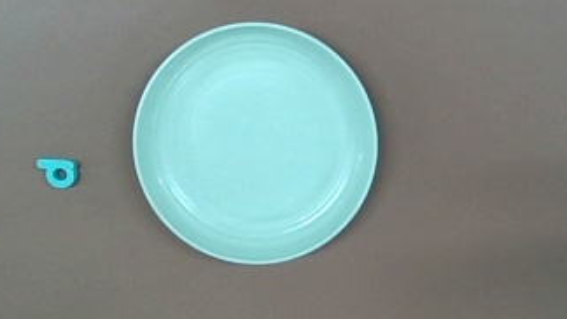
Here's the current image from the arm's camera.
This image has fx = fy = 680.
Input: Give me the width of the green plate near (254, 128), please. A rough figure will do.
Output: Just about 8 inches.
